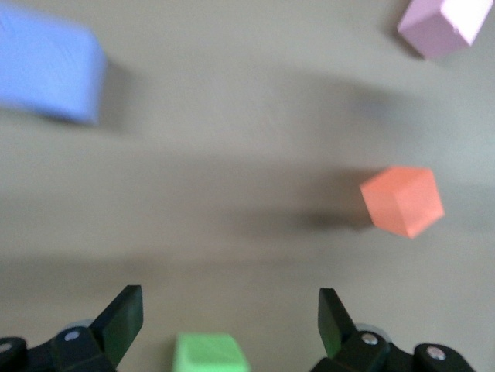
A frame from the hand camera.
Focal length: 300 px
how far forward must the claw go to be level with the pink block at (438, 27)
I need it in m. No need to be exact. About 0.20 m.
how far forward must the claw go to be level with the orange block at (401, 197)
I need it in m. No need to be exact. About 0.18 m.
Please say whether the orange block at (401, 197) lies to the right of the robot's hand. Yes.
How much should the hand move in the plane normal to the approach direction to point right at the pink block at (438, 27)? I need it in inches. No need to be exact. Right by 9 in and up by 9 in.
